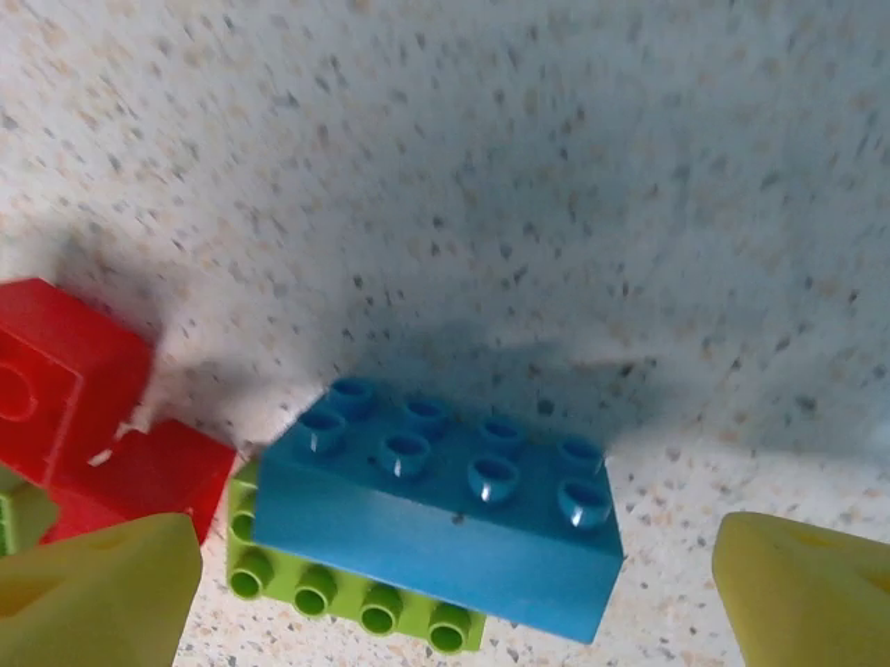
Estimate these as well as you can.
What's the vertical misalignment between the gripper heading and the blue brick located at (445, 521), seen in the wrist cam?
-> up 0.005 m
